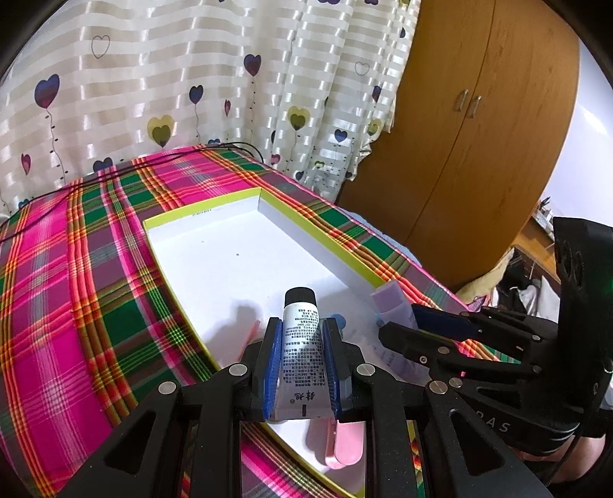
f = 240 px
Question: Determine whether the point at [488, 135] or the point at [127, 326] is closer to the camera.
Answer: The point at [127, 326] is nearer.

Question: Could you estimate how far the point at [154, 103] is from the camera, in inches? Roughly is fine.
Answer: Close to 13 in.

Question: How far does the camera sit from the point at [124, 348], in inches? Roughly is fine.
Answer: The point at [124, 348] sits about 5 in away.

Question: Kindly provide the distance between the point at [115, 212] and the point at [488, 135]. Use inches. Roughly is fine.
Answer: About 42 in, straight-line.

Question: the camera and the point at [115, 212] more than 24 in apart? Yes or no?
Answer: no

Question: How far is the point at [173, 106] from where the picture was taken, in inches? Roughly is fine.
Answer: 14 in, roughly.

